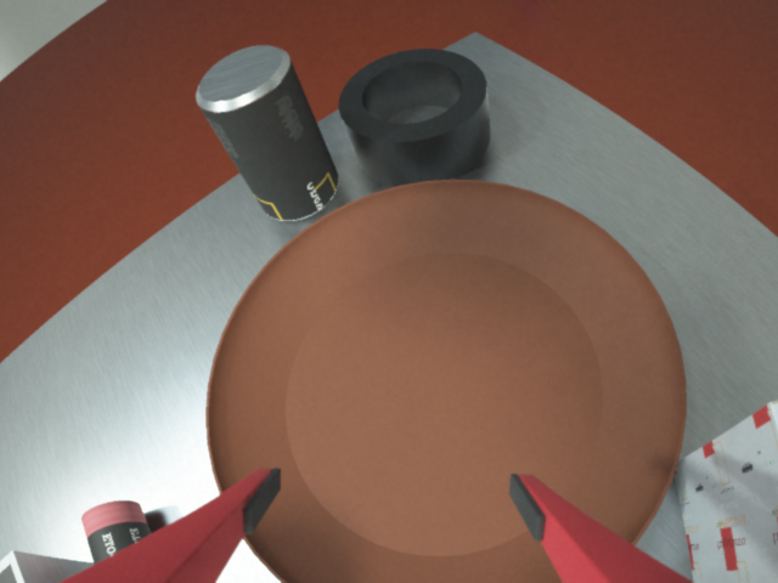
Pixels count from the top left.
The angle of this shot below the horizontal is 58°.
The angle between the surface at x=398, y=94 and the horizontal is 90°.
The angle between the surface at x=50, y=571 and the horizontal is 90°.
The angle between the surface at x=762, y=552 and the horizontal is 90°.
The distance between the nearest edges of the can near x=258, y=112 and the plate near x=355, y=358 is 3.0 cm.
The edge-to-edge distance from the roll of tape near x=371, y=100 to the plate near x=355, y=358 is 2.1 cm.
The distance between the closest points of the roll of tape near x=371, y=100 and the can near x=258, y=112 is 1.8 cm.
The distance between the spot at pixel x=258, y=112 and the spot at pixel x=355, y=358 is 16.2 cm.
